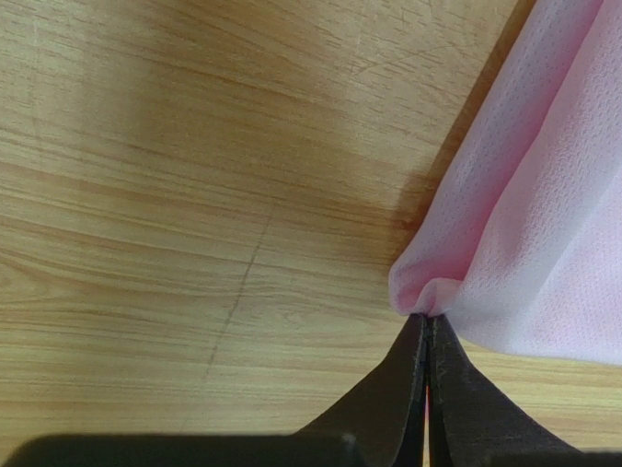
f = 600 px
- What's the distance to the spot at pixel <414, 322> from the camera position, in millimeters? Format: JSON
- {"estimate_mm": 132}
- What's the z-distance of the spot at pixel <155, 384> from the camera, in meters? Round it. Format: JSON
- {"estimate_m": 0.16}
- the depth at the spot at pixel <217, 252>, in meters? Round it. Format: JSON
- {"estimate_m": 0.14}
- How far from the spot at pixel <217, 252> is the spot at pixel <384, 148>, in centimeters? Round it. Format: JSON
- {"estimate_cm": 4}
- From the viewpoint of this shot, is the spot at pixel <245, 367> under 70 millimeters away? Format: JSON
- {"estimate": false}
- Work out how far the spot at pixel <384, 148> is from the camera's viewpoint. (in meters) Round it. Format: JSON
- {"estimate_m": 0.13}
